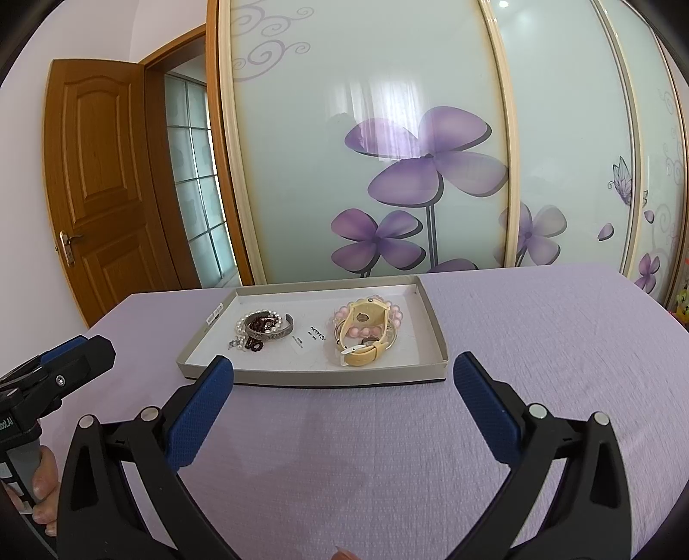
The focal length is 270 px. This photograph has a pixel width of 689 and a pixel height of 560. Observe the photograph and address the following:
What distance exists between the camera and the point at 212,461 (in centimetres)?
16.9

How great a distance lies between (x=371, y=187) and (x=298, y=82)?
379 mm

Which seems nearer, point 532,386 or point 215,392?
point 215,392

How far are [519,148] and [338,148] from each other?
1.802 ft

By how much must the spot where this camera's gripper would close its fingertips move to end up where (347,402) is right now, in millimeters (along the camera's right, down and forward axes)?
(2, 77, 98)

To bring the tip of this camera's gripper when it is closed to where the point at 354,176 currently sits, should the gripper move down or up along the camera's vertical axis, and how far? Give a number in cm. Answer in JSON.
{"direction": "up", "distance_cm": 32.4}

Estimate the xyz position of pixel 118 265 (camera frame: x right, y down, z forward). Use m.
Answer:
(-1.249, -0.082, 1.073)

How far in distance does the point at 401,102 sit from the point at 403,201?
290mm

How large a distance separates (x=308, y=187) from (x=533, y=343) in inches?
26.25

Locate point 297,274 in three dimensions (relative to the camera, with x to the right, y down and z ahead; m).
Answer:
(-0.150, -0.019, 0.845)

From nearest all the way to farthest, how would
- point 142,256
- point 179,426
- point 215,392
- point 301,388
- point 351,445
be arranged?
1. point 179,426
2. point 215,392
3. point 351,445
4. point 301,388
5. point 142,256

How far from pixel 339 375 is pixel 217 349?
0.18 metres

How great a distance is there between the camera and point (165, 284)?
4.836 feet

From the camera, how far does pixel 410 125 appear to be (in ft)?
2.04

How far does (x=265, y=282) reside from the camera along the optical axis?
0.86 meters

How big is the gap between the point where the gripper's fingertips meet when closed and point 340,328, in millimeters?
187

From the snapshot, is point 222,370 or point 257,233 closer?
point 222,370

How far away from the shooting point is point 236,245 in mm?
792

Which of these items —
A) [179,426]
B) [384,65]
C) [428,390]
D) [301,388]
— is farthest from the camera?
[384,65]

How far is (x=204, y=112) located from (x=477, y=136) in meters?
2.64

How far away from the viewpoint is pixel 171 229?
1.55m

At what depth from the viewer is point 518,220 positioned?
690 mm

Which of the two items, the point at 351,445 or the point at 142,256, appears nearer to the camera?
the point at 351,445

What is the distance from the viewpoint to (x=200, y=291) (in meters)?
0.49

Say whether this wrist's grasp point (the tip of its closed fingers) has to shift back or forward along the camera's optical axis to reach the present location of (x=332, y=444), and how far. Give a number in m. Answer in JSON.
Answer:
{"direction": "forward", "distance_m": 0.058}

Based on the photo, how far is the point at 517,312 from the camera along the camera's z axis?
308mm

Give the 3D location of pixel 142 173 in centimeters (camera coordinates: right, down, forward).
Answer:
(-127.0, -66.9, 121.5)
